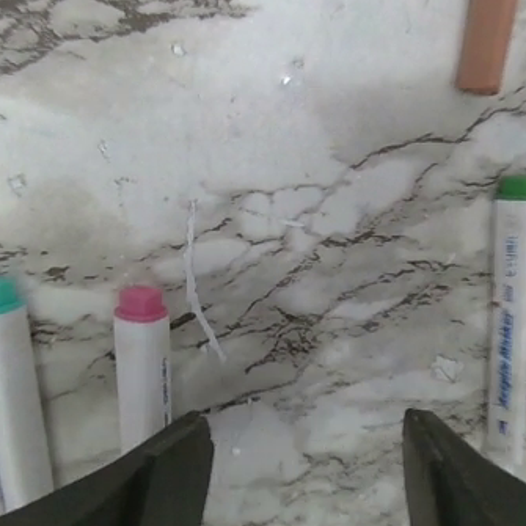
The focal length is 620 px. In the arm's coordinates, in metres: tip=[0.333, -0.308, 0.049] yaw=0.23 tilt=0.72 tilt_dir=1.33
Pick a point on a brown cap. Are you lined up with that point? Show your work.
Brown cap: pixel (481, 16)
Spot straight below the gripper: (270, 387)
Offset right in the picture ≈ 0.058 m
Offset up in the picture ≈ 0.100 m
Picture right, in the arm's axes = (cos(yaw), sin(yaw)) = (cos(0.23), sin(0.23)) = (0.974, 0.228)
Picture up, in the arm's axes = (-sin(yaw), cos(yaw)) = (-0.228, 0.974)
Move = offset right × picture right + offset up × picture up = 0.058 × (0.974, 0.228) + 0.100 × (-0.228, 0.974) = (0.034, 0.111) m
Target = tip + move = (0.333, -0.308) + (0.034, 0.111) = (0.367, -0.197) m
Length of the move = √(0.034² + 0.111²) = 0.116 m
Lined up (within 0.02 m)? 0.116 ≥ 0.02, so no
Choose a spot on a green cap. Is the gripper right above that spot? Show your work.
Green cap: pixel (520, 186)
Spot straight below the gripper: (270, 387)
Offset right in the picture ≈ 0.076 m
Offset up in the picture ≈ 0.056 m
Picture right, in the arm's axes = (cos(yaw), sin(yaw)) = (cos(0.23), sin(0.23)) = (0.974, 0.228)
Picture up, in the arm's axes = (-sin(yaw), cos(yaw)) = (-0.228, 0.974)
Move = offset right × picture right + offset up × picture up = 0.076 × (0.974, 0.228) + 0.056 × (-0.228, 0.974) = (0.061, 0.072) m
Target = tip + move = (0.333, -0.308) + (0.061, 0.072) = (0.394, -0.236) m
Length of the move = √(0.061² + 0.072²) = 0.094 m
Lined up (within 0.02 m)? 0.094 ≥ 0.02, so no
